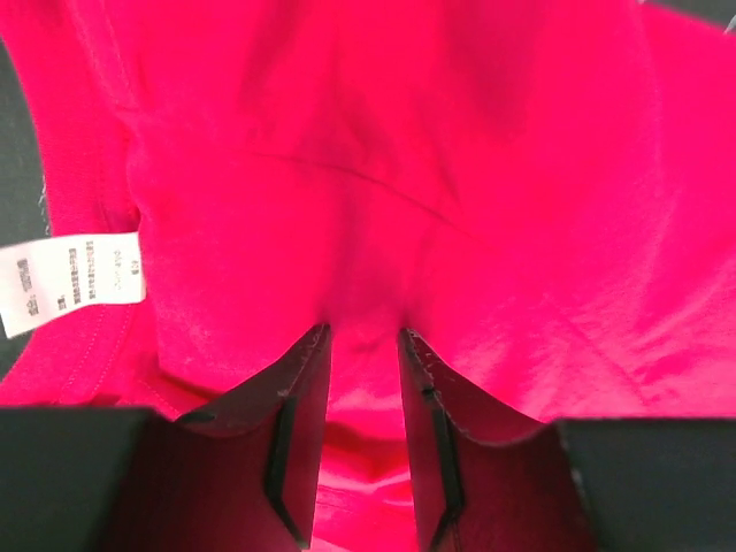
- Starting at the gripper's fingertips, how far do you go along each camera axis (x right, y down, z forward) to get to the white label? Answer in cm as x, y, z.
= [-8.3, -2.0, -3.1]
